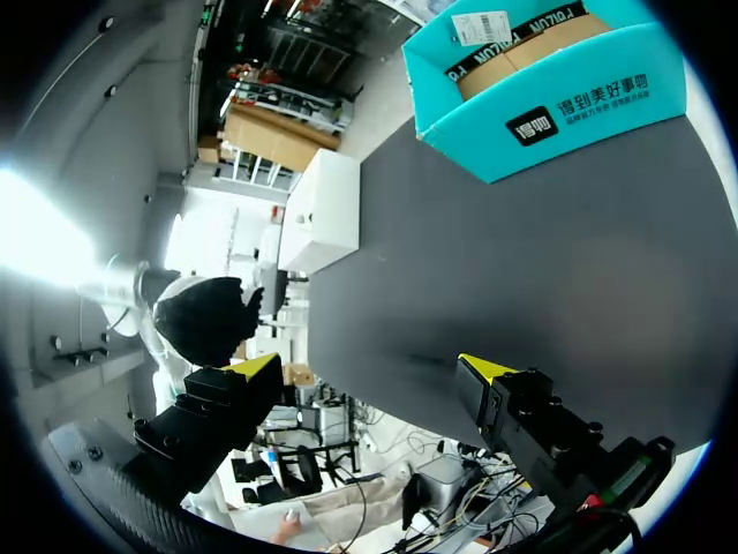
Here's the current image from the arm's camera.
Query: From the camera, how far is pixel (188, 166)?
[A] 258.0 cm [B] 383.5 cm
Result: [B]
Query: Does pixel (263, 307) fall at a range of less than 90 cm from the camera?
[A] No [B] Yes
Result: [A]
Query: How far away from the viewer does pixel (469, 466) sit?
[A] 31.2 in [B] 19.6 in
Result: [A]
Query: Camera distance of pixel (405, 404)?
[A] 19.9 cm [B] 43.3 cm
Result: [B]
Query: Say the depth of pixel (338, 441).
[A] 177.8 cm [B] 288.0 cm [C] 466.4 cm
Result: [A]
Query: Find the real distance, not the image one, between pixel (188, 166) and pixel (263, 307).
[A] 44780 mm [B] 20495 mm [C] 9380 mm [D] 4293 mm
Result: [D]
